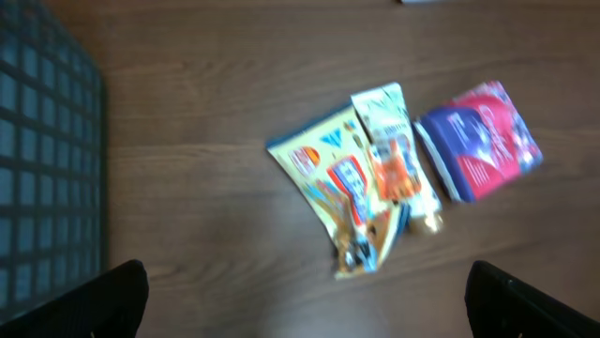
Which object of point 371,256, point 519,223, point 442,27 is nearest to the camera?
point 371,256

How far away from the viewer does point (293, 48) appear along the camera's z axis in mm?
453

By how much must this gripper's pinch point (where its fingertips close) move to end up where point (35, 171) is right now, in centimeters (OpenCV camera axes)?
(-21.9, -3.2, 15.4)

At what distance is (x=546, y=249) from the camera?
1.461 feet

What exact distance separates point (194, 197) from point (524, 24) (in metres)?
0.583

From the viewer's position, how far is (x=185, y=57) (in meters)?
0.437

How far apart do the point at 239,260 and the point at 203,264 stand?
0.047 metres

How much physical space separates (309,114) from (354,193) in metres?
0.142

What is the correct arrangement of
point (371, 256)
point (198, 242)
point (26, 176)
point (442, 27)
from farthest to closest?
point (442, 27), point (198, 242), point (371, 256), point (26, 176)

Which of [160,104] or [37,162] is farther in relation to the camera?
[160,104]

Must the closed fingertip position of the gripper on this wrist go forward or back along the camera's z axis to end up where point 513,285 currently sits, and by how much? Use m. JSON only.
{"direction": "back", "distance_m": 0.023}

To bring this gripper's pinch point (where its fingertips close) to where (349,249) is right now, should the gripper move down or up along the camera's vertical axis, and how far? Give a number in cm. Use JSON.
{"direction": "down", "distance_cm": 6.6}

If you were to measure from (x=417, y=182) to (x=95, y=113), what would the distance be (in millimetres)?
401

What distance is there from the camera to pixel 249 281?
404 mm

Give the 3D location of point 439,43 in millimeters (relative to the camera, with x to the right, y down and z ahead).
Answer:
(217, -197, 474)

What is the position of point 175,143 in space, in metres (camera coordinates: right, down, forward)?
(-0.173, -0.036, 0.419)

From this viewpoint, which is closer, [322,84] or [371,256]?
[371,256]

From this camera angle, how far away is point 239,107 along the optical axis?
0.434 metres

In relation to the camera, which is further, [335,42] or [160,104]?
[335,42]

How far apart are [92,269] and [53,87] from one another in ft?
0.644

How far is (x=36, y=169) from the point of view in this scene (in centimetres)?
25.1

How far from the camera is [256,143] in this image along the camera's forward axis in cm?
42.9

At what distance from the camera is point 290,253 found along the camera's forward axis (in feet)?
1.357

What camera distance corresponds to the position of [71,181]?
0.302 m

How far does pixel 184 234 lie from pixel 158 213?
0.044 m

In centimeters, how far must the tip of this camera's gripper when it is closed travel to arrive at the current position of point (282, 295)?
33.9

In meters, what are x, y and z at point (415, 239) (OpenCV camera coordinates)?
(0.163, 0.099, 0.431)
